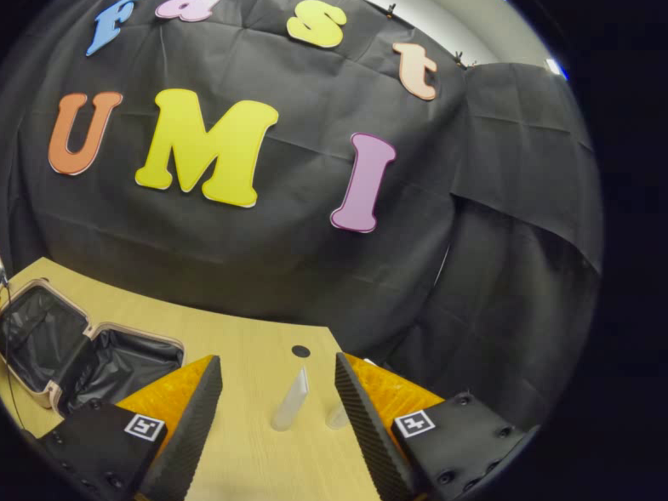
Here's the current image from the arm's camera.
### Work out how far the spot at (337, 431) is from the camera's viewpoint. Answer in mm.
About 489 millimeters from the camera.

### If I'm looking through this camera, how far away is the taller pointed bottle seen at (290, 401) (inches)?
I'd say 16.5 inches.

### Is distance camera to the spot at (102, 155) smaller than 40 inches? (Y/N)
Y

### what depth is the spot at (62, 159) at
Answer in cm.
Somewhere near 51.9 centimeters.

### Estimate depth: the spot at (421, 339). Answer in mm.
About 1045 millimeters.

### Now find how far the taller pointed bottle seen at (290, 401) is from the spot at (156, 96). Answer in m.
Just about 0.938 meters.

